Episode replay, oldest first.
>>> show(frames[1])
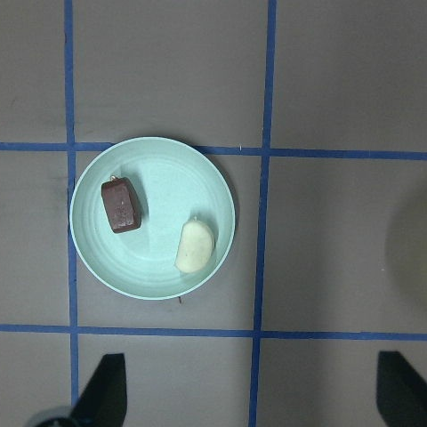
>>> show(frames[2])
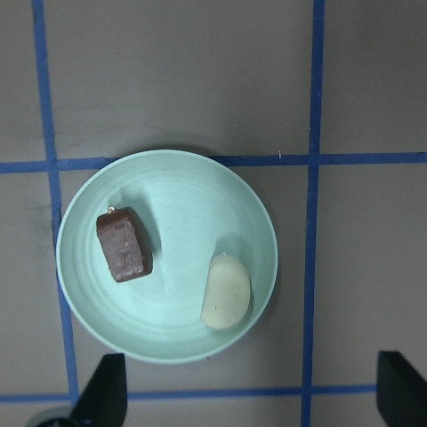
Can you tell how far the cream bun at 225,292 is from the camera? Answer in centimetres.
36.3 cm
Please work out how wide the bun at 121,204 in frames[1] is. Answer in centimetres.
3.8 cm
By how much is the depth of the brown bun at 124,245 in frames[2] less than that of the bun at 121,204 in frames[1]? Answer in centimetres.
12.7 cm
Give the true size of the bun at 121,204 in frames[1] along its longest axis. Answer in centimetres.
6.4 cm
